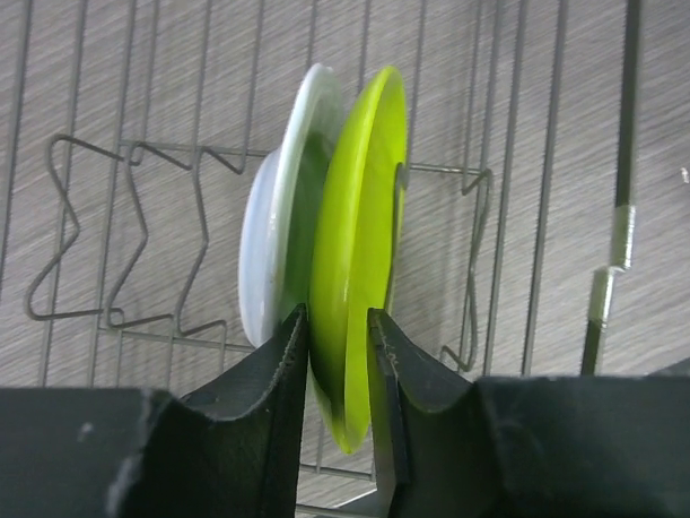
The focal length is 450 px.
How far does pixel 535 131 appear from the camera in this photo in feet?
0.84

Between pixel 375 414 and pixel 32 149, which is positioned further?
pixel 32 149

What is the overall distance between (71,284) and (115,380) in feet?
0.21

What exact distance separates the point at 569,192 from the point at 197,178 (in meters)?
0.22

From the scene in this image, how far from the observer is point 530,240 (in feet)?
0.83

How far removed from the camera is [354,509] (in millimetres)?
258

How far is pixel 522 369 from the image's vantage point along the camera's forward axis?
9.90 inches

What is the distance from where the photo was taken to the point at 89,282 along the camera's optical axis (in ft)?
0.90

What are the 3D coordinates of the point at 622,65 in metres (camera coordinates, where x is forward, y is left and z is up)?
(0.253, -0.161, 0.112)

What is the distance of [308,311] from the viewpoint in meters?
0.13

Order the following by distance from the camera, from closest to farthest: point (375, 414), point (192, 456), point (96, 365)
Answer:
1. point (192, 456)
2. point (375, 414)
3. point (96, 365)

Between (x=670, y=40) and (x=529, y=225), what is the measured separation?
13.3 cm

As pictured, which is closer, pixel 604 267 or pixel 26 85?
pixel 604 267

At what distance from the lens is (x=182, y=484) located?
0.137 ft

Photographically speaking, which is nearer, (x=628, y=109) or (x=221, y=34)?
(x=628, y=109)

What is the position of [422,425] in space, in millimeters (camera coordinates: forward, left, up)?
(53, -9, -20)

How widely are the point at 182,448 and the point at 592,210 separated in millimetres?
267

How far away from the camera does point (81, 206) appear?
27.5cm

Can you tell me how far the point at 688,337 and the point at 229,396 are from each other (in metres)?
0.28

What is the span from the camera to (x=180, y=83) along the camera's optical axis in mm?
273

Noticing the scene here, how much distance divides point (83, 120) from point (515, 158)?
26.4 cm

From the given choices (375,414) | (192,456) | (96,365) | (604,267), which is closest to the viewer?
(192,456)

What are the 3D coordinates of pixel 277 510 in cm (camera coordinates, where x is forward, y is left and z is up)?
(7.9, 1.2, -4.5)
